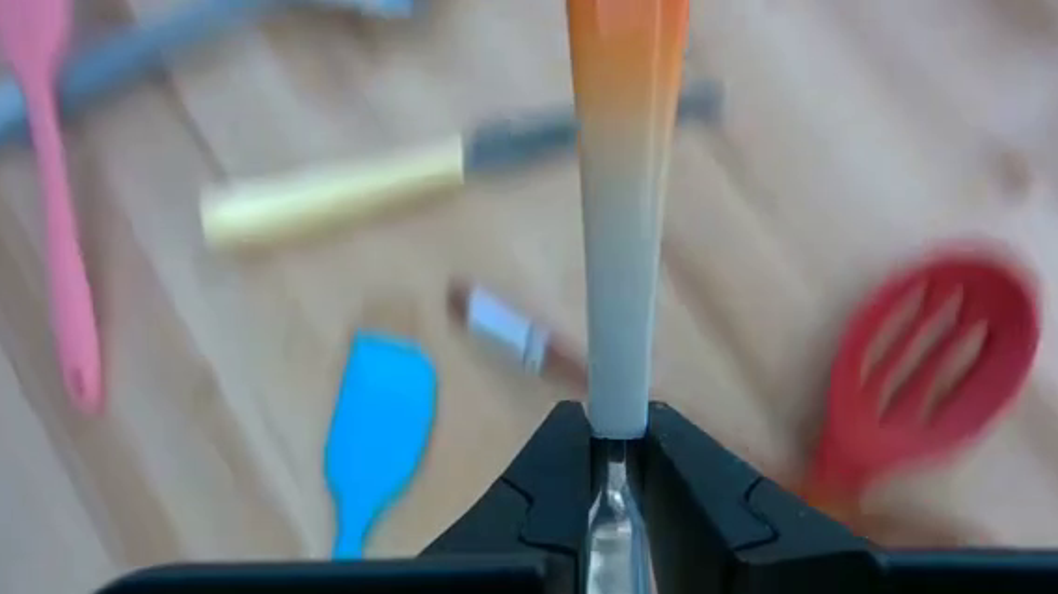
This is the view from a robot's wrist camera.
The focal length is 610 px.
narrower than 3cm, the red slotted spoon? Answer yes or no.
Answer:
no
Looking at this picture, how long is the red slotted spoon? Measure in cm. Reply in plain English.
Answer:
10.4cm.
What depth does the camera see the red slotted spoon at? Measure in cm. Reply in plain English.
Answer:
The camera is 21.2cm from the red slotted spoon.
